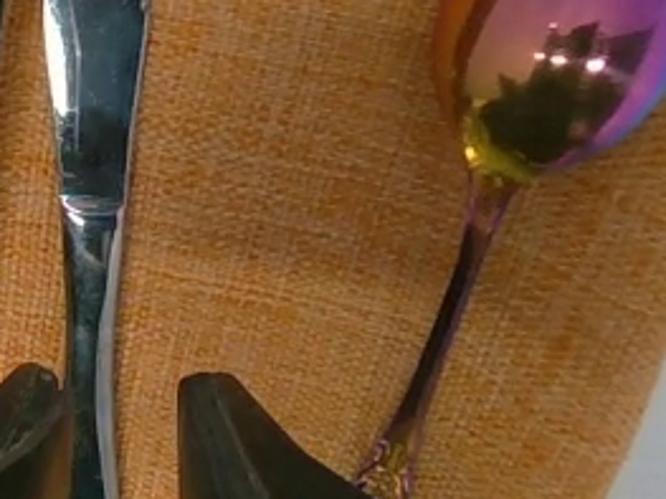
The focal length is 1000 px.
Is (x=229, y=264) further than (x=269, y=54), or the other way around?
(x=229, y=264)

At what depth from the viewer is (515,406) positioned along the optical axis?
0.617ft

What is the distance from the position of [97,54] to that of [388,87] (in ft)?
0.16

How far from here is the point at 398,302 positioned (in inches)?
7.38

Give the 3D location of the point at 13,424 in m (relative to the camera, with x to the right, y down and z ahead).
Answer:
(-0.036, 0.020, 0.108)

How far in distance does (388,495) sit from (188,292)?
58 millimetres

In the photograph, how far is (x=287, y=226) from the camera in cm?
17.9

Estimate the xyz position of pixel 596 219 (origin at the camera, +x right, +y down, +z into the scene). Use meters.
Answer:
(0.041, -0.005, 0.170)

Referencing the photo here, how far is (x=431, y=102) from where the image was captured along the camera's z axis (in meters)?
0.17

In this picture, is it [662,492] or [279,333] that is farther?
[662,492]

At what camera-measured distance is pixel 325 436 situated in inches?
8.02

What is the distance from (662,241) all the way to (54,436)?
100 millimetres

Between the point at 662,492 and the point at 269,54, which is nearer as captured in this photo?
the point at 269,54

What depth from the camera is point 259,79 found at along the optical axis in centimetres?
16.4

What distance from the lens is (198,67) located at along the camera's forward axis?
162 mm

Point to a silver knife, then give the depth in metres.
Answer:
(94,41), 0.156 metres

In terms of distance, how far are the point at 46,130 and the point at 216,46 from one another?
0.106ft

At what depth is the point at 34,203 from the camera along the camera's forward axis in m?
0.17
